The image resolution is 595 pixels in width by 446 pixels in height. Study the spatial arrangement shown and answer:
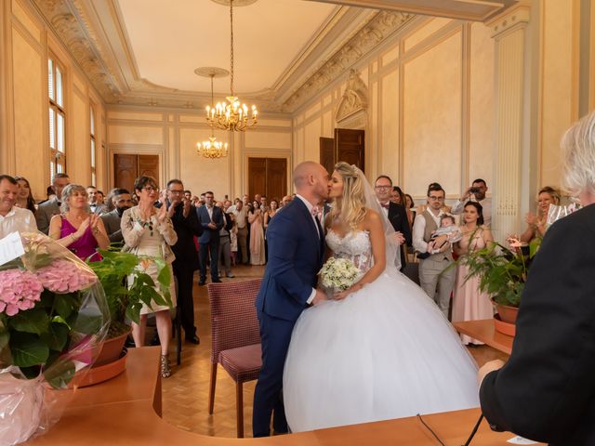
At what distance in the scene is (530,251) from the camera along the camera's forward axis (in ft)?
6.50

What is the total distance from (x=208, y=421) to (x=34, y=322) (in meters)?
2.18

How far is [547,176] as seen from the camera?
4828 mm

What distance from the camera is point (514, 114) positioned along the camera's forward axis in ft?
15.9

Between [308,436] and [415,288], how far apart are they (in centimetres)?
161

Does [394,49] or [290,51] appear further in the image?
[290,51]

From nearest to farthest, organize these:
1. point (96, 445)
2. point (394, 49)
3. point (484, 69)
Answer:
point (96, 445)
point (484, 69)
point (394, 49)

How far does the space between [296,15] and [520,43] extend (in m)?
4.73

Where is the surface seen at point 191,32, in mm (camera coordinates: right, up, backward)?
(-2165, 3866, -9312)

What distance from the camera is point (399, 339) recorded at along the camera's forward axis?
232cm

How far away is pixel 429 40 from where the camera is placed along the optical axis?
706 cm

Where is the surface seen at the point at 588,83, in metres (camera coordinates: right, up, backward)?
(2.97, 1.43, -4.67)

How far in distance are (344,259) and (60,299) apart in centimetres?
170

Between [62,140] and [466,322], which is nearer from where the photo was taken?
[466,322]

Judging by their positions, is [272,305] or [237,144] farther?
[237,144]

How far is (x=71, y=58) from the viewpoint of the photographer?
955 centimetres

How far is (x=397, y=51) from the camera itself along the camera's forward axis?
316 inches

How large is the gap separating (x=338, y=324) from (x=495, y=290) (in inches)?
31.1

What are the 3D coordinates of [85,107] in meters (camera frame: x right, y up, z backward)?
(-5.17, 2.82, -11.16)

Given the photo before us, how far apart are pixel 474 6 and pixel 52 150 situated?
7298 mm

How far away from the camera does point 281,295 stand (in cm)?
259

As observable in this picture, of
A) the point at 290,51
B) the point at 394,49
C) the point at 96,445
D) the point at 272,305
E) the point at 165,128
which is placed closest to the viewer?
the point at 96,445

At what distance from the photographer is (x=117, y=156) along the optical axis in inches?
562
